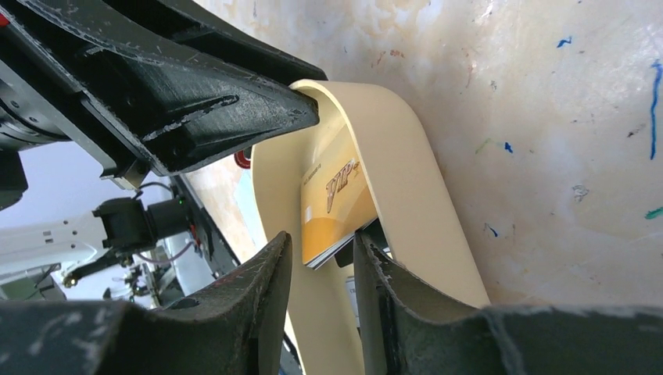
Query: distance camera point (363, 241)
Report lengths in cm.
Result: 12.7 cm
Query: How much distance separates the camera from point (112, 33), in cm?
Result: 12.0 cm
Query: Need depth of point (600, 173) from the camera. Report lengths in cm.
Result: 9.8 cm
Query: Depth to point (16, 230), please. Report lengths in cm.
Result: 40.9 cm
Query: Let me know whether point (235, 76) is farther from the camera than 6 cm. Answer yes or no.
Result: Yes
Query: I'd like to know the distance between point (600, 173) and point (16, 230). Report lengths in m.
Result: 0.562 m
